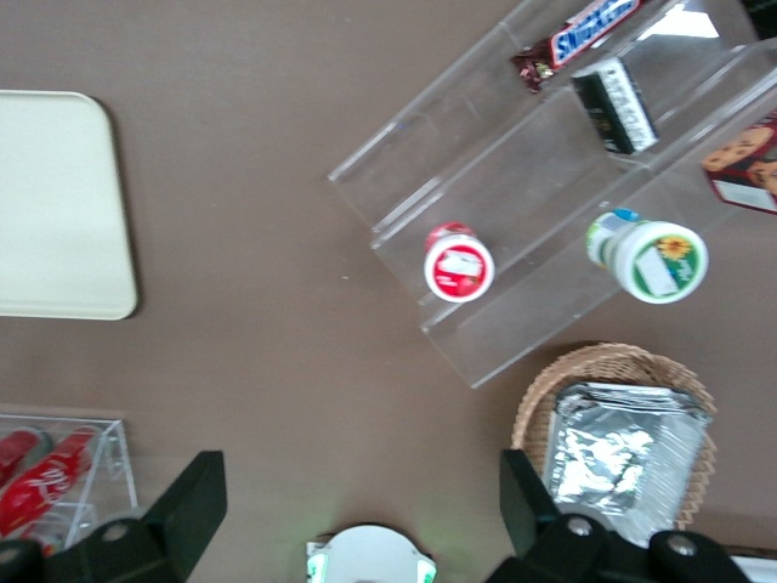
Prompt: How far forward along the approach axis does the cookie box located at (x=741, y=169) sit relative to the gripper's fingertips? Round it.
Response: 19 centimeters.

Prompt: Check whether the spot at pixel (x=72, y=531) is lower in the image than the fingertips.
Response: Yes.

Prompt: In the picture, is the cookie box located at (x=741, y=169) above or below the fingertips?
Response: Above.

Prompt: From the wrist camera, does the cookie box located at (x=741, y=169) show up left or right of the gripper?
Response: Right.

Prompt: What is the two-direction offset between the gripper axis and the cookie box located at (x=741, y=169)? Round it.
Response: Right: 25 centimeters / up: 12 centimeters.

